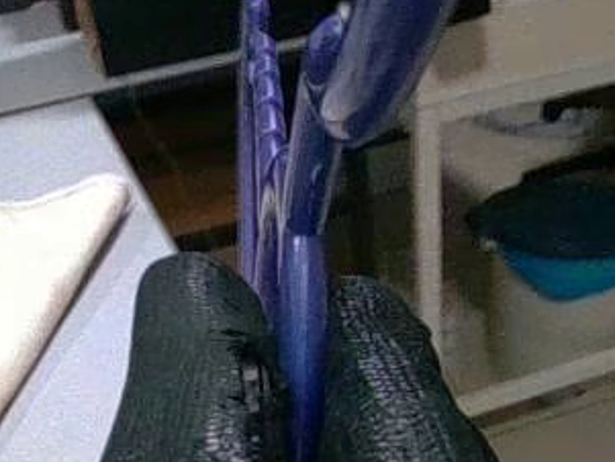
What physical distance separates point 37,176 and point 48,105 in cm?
21.7

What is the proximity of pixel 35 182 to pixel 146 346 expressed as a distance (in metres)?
0.609

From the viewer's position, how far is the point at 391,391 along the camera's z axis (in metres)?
0.069

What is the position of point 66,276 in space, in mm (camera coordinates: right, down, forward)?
(-144, 28, 477)

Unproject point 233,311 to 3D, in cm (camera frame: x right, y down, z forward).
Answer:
(-0.7, 0.7, 7.4)

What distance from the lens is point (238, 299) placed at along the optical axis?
7.6 centimetres

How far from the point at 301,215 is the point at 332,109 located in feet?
0.062

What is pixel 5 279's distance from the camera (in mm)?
488

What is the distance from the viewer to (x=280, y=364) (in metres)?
0.073

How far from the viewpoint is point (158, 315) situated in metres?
0.075

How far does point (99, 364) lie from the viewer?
0.403 m

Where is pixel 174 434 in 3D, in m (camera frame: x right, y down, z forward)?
(-0.010, 0.016, 0.062)

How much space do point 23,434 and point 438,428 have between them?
331 millimetres

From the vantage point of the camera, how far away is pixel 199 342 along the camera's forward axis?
70mm

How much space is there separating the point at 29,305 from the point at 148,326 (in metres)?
0.409

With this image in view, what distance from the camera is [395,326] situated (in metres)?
0.077

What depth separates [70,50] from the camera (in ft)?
3.424
